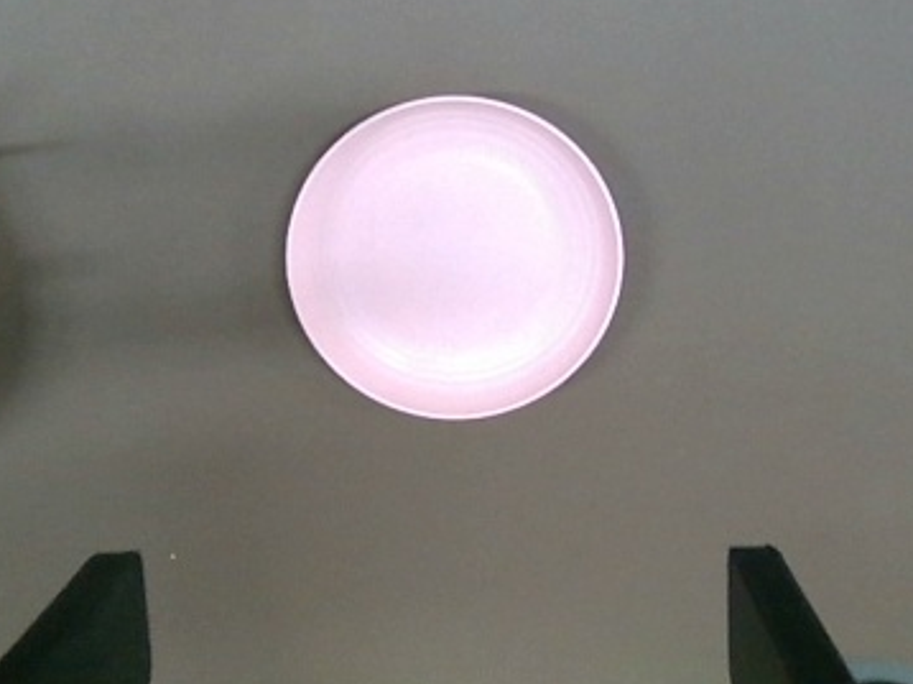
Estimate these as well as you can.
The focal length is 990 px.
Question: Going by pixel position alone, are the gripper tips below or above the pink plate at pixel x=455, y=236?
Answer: below

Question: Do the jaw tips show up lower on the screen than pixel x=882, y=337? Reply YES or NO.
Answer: YES

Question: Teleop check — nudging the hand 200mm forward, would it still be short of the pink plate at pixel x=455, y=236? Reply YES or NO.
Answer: YES

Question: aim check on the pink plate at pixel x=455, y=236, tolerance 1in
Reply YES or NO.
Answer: YES

